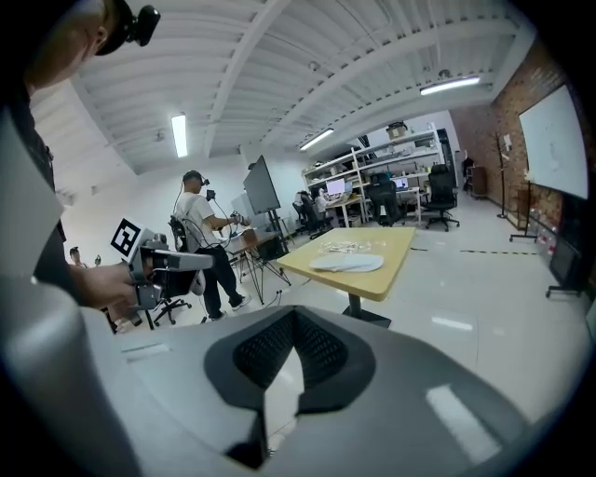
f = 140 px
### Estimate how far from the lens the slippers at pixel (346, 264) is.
1.7 ft, roughly.

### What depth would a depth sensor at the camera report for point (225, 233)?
8.1 ft from the camera.

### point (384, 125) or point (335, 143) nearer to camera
Point (384, 125), I think.

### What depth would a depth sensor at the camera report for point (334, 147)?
Estimated at 13.2 ft.

